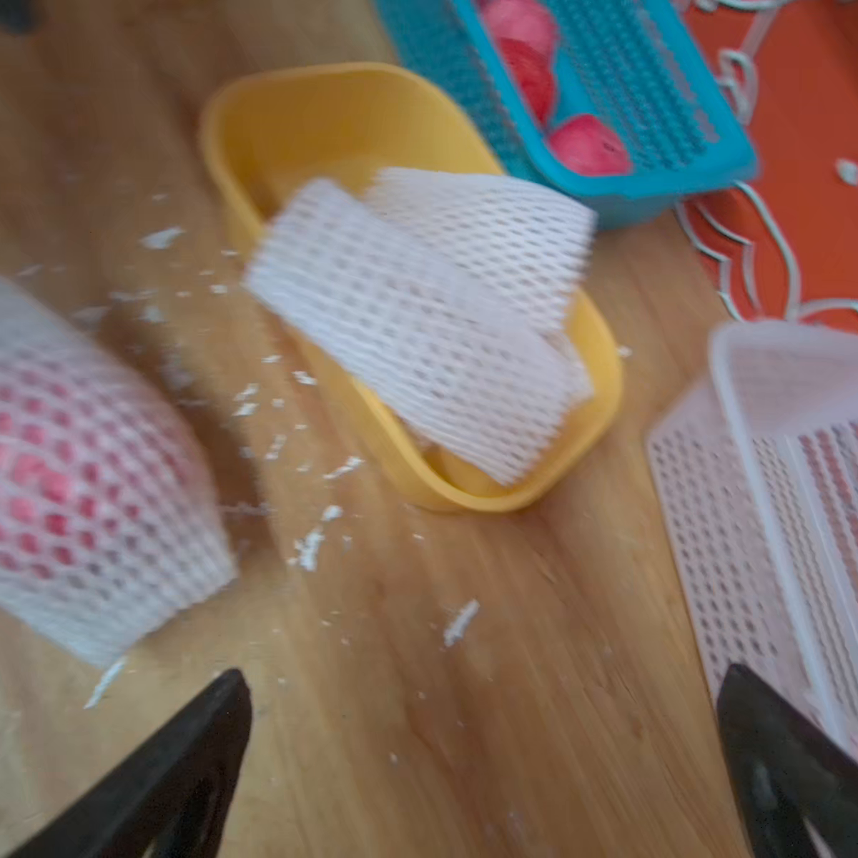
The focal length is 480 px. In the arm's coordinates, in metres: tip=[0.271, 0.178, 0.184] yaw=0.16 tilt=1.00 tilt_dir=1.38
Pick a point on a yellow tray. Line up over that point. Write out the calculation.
Yellow tray: pixel (346, 120)
Where the gripper would land: (320, 676)
Error right in the picture ≈ -0.040 m, after correcting for the viewing angle (in raw pixels, the point is right of the landing spot)
Error up in the picture ≈ 0.292 m
Picture right, in the arm's axes = (cos(yaw), sin(yaw)) = (cos(0.16), sin(0.16)) = (0.987, 0.159)
Picture up, in the arm's axes = (-sin(yaw), cos(yaw)) = (-0.159, 0.987)
Move = error right * picture right + error up * picture up = -0.040 * (0.987, 0.159) + 0.292 * (-0.159, 0.987) = (-0.086, 0.282) m
New position = tip + move = (0.271, 0.178) + (-0.086, 0.282) = (0.185, 0.460) m
Length of the move = sqrt((-0.086)^2 + 0.282^2) = 0.295 m
Lined up already (within 0.02 m)? 0.295 >= 0.02, so no
